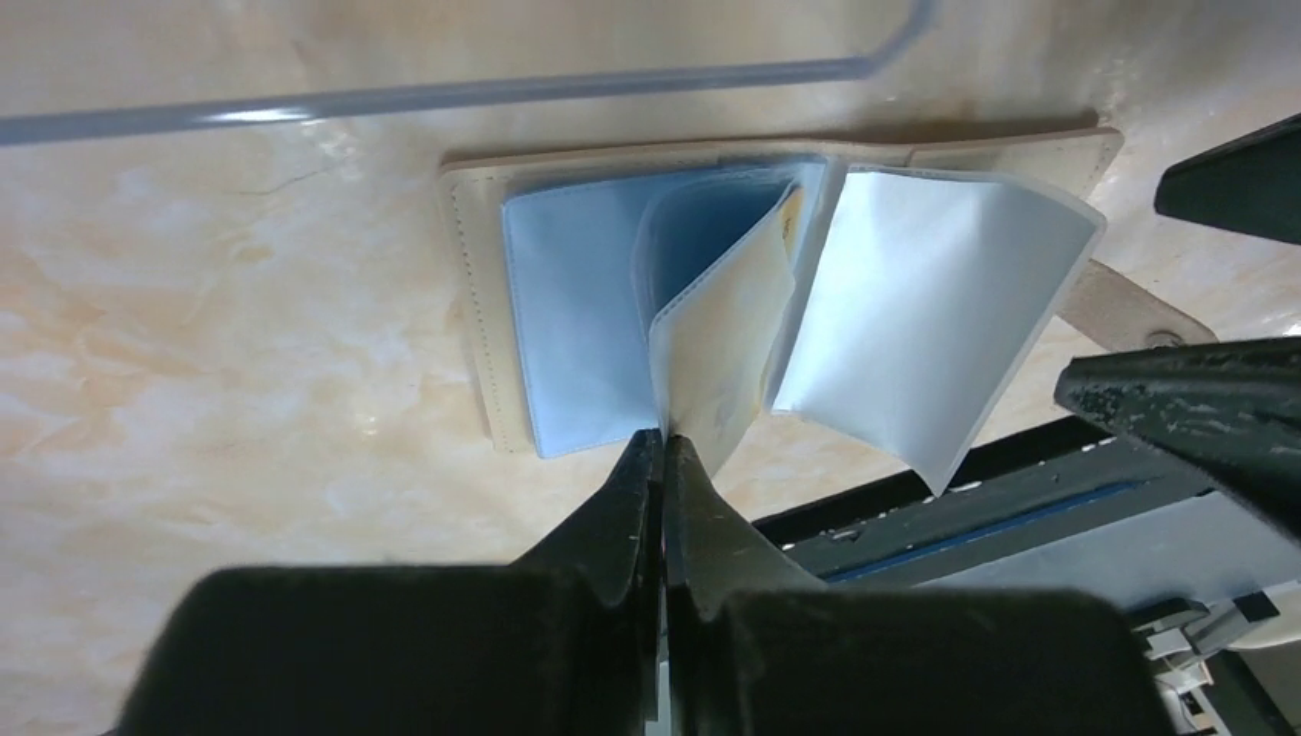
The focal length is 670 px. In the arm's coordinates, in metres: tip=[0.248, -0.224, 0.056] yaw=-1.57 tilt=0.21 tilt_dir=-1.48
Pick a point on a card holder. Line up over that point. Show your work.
Card holder: pixel (476, 307)
Where the gripper would land: (628, 327)
Gap right in the image ~ -0.037 m
Gap up in the image ~ 0.011 m
Image right, in the arm's axes = (cos(yaw), sin(yaw)) = (cos(-1.57), sin(-1.57)) = (0.001, -1.000)
Image up, in the arm's axes = (-sin(yaw), cos(yaw)) = (1.000, 0.001)
Move = gap right * image right + gap up * image up = -0.037 * (0.001, -1.000) + 0.011 * (1.000, 0.001) = (0.011, 0.037) m
Target = tip + move = (0.248, -0.224) + (0.011, 0.037) = (0.259, -0.187) m
Distance to move = sqrt(0.011**2 + 0.037**2) = 0.039 m
Lined up to begin with (within 0.02 m)? 0.039 >= 0.02, so no
